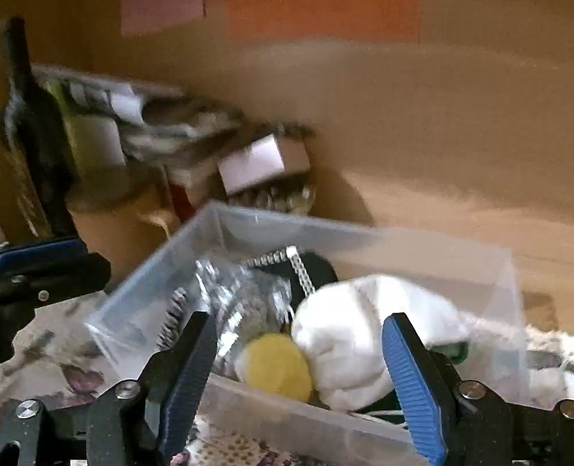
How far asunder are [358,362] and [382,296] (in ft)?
0.14

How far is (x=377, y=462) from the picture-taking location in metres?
0.17

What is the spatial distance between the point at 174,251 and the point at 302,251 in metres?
0.10

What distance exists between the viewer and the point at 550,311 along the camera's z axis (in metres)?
0.26

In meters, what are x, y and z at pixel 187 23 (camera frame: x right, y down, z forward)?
(-0.120, -0.248, 0.361)

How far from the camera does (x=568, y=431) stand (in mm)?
52

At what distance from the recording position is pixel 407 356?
91mm

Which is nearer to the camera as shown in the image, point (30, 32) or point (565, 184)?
point (565, 184)

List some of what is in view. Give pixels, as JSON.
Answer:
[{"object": "clear bin", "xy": [365, 423]}, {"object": "crinkled clear bag", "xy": [244, 308]}, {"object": "chain", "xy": [298, 266]}]

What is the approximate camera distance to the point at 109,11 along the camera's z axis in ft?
1.27

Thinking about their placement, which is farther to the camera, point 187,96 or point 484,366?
point 187,96

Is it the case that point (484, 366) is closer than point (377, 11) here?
Yes

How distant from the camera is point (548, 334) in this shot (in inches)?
9.26

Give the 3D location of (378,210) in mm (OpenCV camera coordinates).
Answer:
(102, -25, 387)

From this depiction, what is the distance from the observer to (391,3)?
10.55 inches

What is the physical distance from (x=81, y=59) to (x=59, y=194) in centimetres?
27.8

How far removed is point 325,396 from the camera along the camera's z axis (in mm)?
183

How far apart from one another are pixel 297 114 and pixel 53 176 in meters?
0.26
